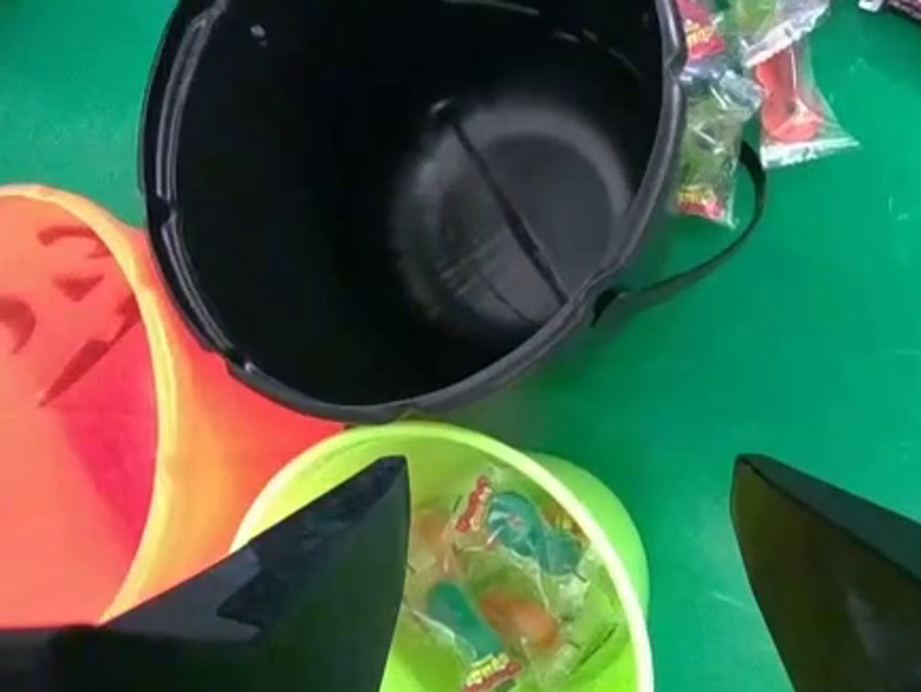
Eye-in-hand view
[INFO] the lime green bucket at (506, 599) vs the orange bucket at (7, 408) gripper proximity: the lime green bucket
[INFO] the black bucket at (410, 175) forward separation from fingertips along the approach axis: 24.8 centimetres
[INFO] gripper lateral delta to the black bucket at (410, 175): left by 6.1 centimetres
